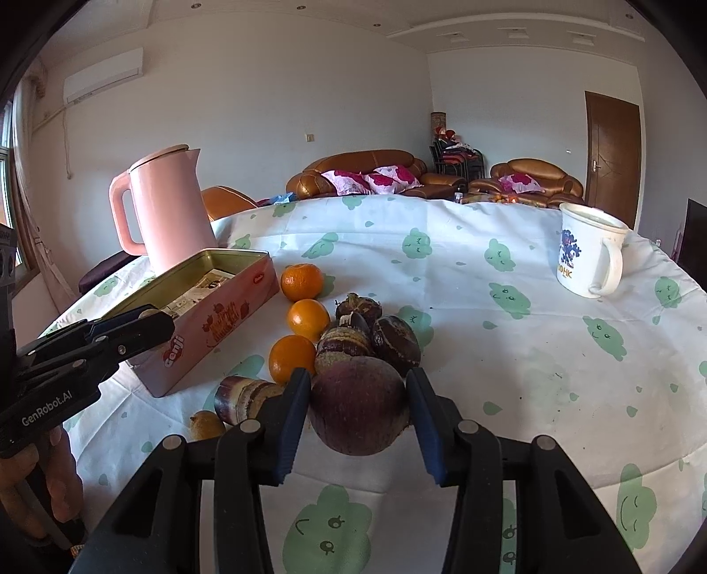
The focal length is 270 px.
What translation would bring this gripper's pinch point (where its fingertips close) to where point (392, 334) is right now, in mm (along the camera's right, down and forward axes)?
(23, -16, 55)

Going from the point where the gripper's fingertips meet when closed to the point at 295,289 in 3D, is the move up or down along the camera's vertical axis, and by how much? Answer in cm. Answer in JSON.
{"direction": "up", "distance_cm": 5.1}

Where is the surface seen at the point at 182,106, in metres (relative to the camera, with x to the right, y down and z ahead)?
(-1.574, -1.782, 1.561)

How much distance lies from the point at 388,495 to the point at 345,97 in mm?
3652

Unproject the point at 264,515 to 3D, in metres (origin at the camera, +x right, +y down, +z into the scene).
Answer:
(-0.050, 0.115, 0.108)

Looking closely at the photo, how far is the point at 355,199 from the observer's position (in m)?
0.442

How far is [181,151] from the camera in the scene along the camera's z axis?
331 mm

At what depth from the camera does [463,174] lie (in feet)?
11.115

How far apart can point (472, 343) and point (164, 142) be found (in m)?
2.694

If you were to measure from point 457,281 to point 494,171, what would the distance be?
3.822 m

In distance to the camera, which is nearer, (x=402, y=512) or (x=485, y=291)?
(x=402, y=512)

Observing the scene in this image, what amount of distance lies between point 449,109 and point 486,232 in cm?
458.5

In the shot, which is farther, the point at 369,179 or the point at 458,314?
the point at 369,179

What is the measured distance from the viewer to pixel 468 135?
345.9cm

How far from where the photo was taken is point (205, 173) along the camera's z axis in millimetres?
2011

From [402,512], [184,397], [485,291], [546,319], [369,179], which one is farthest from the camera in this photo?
[369,179]

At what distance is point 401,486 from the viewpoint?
120mm

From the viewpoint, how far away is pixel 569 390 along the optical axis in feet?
0.488

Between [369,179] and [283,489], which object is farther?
[369,179]

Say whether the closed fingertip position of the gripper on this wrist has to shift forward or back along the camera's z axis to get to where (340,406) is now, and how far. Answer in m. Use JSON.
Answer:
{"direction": "back", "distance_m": 0.026}

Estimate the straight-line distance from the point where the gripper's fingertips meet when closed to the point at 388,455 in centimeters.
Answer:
5.4

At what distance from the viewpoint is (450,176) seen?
10.503 ft

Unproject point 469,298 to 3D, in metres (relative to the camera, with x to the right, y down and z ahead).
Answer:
(0.116, -0.006, 0.263)

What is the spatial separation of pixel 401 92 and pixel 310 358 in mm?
4406

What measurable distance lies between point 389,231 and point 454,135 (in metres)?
4.245

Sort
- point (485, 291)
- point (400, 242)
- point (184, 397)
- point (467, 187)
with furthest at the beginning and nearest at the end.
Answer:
point (467, 187) → point (400, 242) → point (485, 291) → point (184, 397)

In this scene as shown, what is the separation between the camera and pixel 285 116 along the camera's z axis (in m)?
2.291
